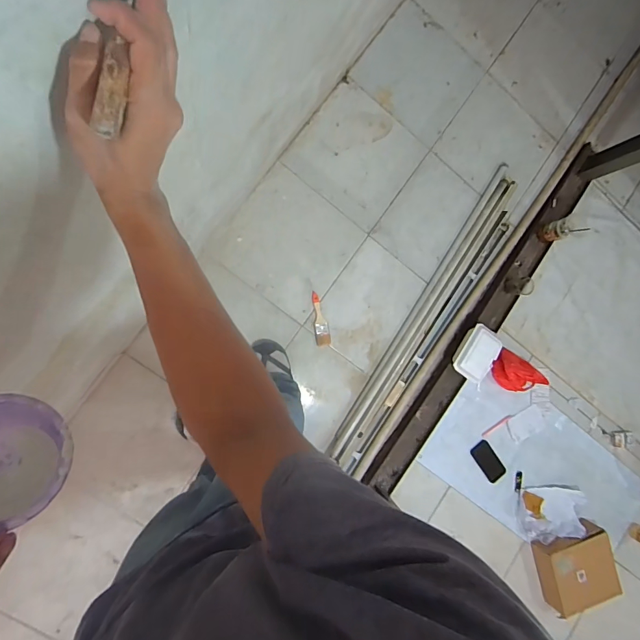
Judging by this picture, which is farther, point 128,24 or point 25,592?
point 25,592

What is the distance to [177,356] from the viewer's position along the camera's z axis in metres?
0.360

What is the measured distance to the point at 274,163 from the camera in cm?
135.1

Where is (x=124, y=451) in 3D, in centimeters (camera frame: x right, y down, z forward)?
(-60.0, 40.5, 124.0)

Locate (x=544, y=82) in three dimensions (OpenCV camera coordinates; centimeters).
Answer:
(86.9, -91.7, 155.7)

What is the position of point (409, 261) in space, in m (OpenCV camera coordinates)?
(0.327, -0.211, 1.463)

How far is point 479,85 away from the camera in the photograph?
4.987 feet

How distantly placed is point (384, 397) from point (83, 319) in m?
0.994

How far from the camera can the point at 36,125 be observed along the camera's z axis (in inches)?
12.36

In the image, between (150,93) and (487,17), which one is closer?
(150,93)

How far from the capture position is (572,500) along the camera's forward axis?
1512mm

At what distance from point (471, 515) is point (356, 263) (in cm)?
102.7

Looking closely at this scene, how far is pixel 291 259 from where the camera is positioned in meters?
1.377

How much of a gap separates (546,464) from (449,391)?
0.515 m

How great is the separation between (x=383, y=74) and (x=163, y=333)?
1423mm

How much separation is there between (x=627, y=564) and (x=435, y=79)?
6.584 feet

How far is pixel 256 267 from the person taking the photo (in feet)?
4.447

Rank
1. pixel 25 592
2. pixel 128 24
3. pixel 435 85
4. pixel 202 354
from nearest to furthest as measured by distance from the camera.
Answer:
pixel 128 24
pixel 202 354
pixel 25 592
pixel 435 85

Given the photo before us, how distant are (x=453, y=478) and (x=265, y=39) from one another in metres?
1.476

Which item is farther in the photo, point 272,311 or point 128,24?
point 272,311

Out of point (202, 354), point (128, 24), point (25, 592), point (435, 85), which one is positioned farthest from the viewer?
point (435, 85)

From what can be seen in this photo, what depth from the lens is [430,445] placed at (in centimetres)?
149.4

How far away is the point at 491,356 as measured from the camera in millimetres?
1419
